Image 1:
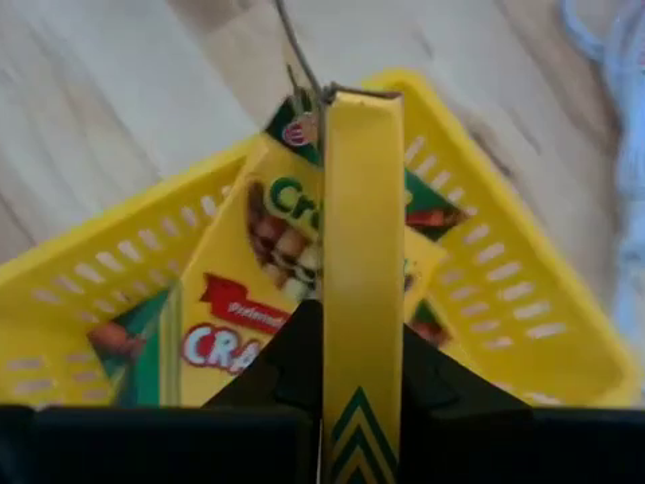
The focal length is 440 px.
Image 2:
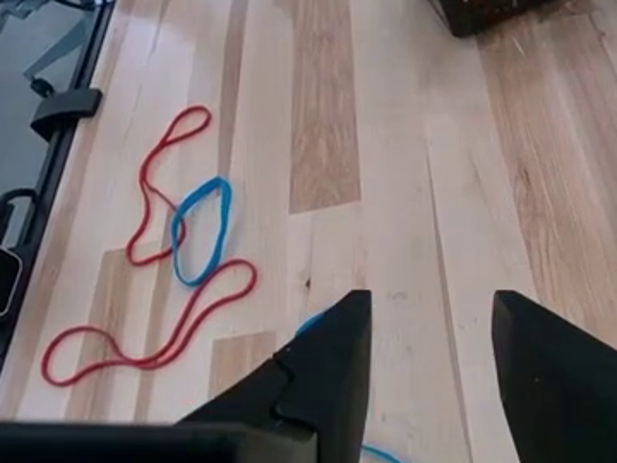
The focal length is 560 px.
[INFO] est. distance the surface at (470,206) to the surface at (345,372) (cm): 25.2
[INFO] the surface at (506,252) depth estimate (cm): 28.4
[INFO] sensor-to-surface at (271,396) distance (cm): 6.5
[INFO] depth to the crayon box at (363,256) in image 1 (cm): 5.6
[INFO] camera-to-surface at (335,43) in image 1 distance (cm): 19.3
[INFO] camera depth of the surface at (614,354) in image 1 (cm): 13.0
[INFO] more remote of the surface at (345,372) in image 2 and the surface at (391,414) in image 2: surface at (391,414) in image 2
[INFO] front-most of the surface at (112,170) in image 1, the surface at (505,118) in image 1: surface at (112,170) in image 1
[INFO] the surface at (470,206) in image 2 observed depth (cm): 30.6
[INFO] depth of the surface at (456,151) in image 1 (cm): 13.9
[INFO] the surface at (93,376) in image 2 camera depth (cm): 33.9
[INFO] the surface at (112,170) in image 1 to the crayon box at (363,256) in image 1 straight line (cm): 14.9
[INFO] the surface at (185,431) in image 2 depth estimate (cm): 3.6
